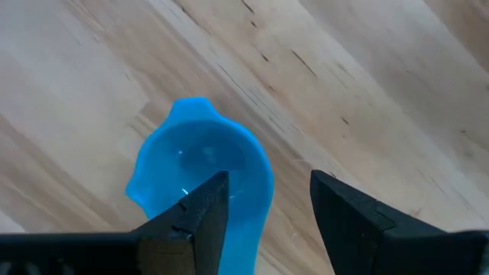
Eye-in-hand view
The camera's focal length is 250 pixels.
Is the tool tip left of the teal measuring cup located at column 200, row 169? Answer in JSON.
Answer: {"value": false}
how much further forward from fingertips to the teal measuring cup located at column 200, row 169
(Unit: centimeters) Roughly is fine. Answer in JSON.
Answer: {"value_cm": 3}
